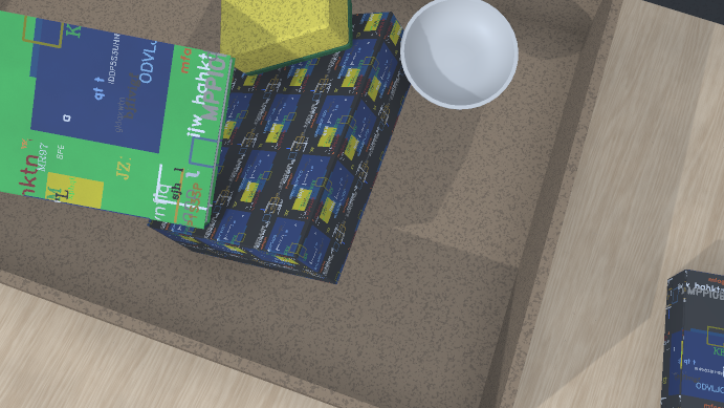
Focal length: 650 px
The spot at pixel 442,167 sits 0.581 m from the camera.
Relative to the camera, the bowl near 459,52 sits at a depth of 0.528 m.
The sponge near 287,15 lies at roughly 0.484 m from the camera.
Of the spot at pixel 58,208 and the box near 304,156, the one in front from the camera's view is the box near 304,156.
The estimated depth of the spot at pixel 146,310 from the camera is 0.549 m.
Between the sponge near 287,15 and the book near 90,117, the distance is 0.159 m.
As the crow flies, the spot at pixel 146,310 to the box near 304,156 is 0.204 m.
